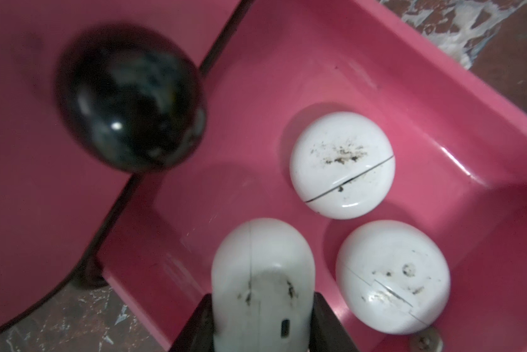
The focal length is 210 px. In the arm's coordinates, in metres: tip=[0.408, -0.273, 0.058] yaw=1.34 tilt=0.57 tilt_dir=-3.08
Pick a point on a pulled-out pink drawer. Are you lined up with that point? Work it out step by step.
Pulled-out pink drawer: pixel (254, 91)
Spot straight below the gripper: (261, 301)
Gap right in the picture ≈ -0.009 m
Gap up in the picture ≈ 0.103 m
Picture right, in the arm's axes = (cos(yaw), sin(yaw)) = (cos(1.34), sin(1.34)) = (0.229, 0.973)
Picture up, in the arm's axes = (-sin(yaw), cos(yaw)) = (-0.973, 0.229)
Move = gap right · picture right + gap up · picture up = -0.009 · (0.229, 0.973) + 0.103 · (-0.973, 0.229) = (-0.102, 0.015) m
New position = tip + move = (0.408, -0.273) + (-0.102, 0.015) = (0.306, -0.258) m
Length of the move = √((-0.102)² + 0.015²) = 0.103 m
Lined up (within 0.02 m)? 0.103 ≥ 0.02, so no
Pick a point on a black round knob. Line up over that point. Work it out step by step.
Black round knob: pixel (130, 102)
Spot straight below the gripper: (261, 301)
Gap right in the picture ≈ -0.014 m
Gap up in the picture ≈ 0.060 m
Picture right, in the arm's axes = (cos(yaw), sin(yaw)) = (cos(1.34), sin(1.34)) = (0.229, 0.973)
Picture up, in the arm's axes = (-sin(yaw), cos(yaw)) = (-0.973, 0.229)
Move = gap right · picture right + gap up · picture up = -0.014 · (0.229, 0.973) + 0.060 · (-0.973, 0.229) = (-0.062, 0.000) m
New position = tip + move = (0.408, -0.273) + (-0.062, 0.000) = (0.346, -0.273) m
Length of the move = √((-0.062)² + 0.000²) = 0.062 m
Lined up to begin with (within 0.02 m)? 0.062 ≥ 0.02, so no
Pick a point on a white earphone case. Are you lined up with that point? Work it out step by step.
White earphone case: pixel (263, 272)
Spot straight below the gripper: (261, 301)
Gap right in the picture ≈ 0.006 m
Gap up in the picture ≈ 0.020 m
Picture right, in the arm's axes = (cos(yaw), sin(yaw)) = (cos(1.34), sin(1.34)) = (0.229, 0.973)
Picture up, in the arm's axes = (-sin(yaw), cos(yaw)) = (-0.973, 0.229)
Move = gap right · picture right + gap up · picture up = 0.006 · (0.229, 0.973) + 0.020 · (-0.973, 0.229) = (-0.018, 0.010) m
New position = tip + move = (0.408, -0.273) + (-0.018, 0.010) = (0.390, -0.263) m
Length of the move = √((-0.018)² + 0.010²) = 0.021 m
Lined up (within 0.02 m)? 0.021 ≥ 0.02, so no
